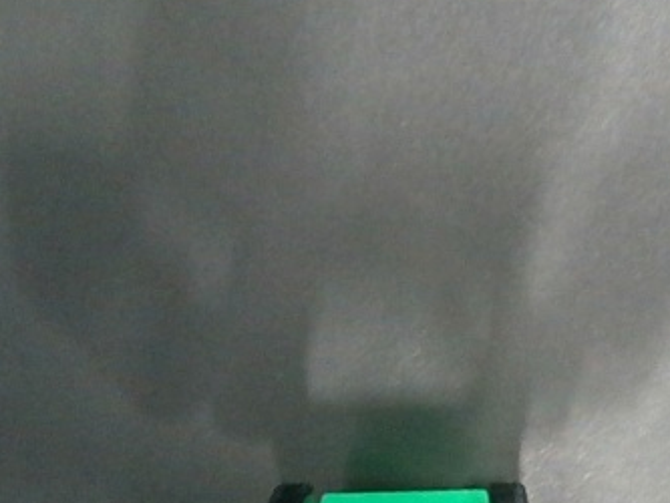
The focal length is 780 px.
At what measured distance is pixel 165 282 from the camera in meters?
0.160

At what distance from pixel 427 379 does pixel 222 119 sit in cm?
6.4

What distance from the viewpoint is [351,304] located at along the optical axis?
0.505ft

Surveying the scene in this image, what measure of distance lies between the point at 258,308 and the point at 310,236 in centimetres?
1.8

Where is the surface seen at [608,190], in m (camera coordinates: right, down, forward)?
(0.051, -0.011, 0.140)

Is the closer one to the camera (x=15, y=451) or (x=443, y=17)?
(x=443, y=17)

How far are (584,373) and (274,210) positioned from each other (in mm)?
68

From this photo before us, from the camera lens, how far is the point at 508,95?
140 mm

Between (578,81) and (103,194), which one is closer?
(578,81)

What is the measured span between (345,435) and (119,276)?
0.180 ft

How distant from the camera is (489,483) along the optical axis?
0.509ft

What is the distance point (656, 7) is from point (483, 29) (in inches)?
1.21

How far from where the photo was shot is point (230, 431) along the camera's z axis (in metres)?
0.165

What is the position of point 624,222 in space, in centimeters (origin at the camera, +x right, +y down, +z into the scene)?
(5.4, -0.6, 14.0)

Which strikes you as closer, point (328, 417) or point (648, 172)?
point (648, 172)

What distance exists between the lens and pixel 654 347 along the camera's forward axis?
0.144m

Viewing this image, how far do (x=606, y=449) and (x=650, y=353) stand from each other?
0.022 meters

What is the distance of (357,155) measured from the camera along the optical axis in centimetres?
14.7

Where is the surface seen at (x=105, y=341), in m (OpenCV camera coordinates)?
(-0.046, 0.018, 0.165)

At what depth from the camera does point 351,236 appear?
0.495ft

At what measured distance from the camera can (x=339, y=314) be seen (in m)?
0.155
